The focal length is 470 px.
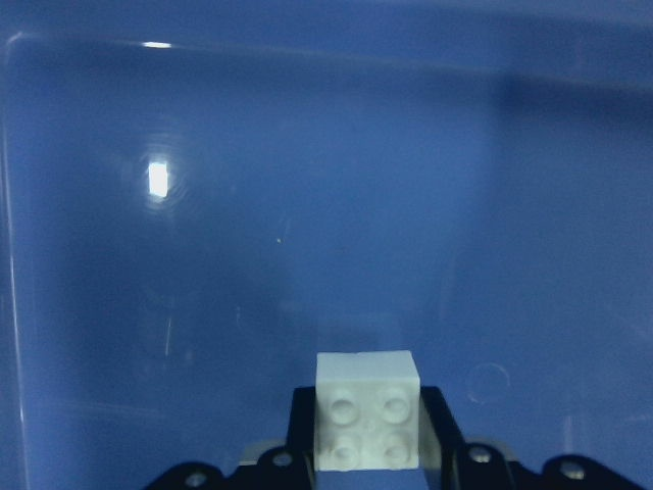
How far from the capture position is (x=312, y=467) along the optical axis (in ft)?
0.379

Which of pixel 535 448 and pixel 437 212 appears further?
pixel 535 448

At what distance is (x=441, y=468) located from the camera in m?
0.110

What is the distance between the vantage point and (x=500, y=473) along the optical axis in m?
0.103

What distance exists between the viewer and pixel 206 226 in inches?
6.34

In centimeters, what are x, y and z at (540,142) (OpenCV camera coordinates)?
(7.0, -3.5, 15.7)

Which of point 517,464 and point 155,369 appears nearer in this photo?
point 517,464

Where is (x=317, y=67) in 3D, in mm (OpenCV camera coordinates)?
(-4, -57, 150)

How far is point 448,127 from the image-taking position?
0.509 feet

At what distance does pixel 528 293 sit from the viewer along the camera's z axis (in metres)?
0.168

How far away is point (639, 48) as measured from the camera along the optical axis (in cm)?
14.3

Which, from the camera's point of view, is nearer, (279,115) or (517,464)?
(517,464)

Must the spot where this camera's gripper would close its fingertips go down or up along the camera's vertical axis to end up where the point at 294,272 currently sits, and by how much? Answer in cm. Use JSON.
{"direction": "up", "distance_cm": 4.9}

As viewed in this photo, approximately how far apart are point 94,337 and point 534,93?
172 millimetres

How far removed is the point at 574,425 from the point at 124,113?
0.196 meters

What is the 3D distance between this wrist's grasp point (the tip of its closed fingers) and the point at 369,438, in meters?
0.021

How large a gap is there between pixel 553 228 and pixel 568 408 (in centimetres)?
7.0

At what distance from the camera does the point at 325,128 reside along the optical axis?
15.5 cm

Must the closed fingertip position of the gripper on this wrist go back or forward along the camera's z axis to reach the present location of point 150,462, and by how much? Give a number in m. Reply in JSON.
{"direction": "forward", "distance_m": 0.021}

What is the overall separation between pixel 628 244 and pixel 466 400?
0.080 meters

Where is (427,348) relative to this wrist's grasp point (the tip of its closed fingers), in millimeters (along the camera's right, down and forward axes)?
(23, -21, 12)

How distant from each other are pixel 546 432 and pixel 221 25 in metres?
0.183

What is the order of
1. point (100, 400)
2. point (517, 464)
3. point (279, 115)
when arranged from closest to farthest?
point (517, 464) → point (279, 115) → point (100, 400)

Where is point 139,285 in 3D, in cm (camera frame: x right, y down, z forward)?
(-6.6, 1.3, 16.5)

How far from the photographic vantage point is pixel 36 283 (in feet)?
0.539

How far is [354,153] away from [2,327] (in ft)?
0.446

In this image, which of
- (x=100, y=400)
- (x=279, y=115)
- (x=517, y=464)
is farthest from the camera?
(x=100, y=400)
